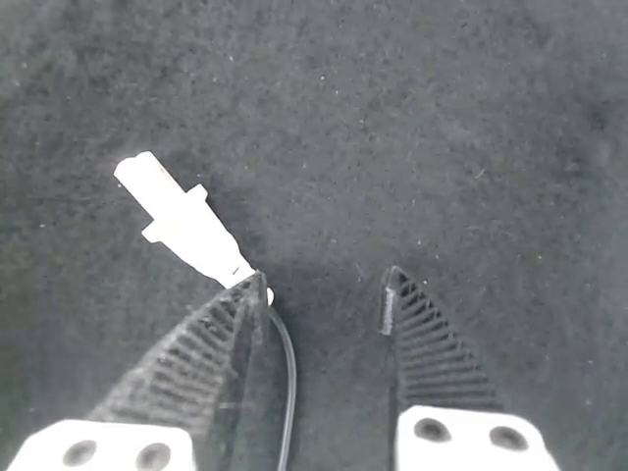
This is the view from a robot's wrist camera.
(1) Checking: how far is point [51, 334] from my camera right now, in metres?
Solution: 0.13
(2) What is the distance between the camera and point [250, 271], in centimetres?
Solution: 13
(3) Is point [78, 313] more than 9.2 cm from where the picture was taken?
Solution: yes
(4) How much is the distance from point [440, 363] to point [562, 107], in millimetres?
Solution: 93
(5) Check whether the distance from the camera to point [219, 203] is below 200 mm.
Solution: yes
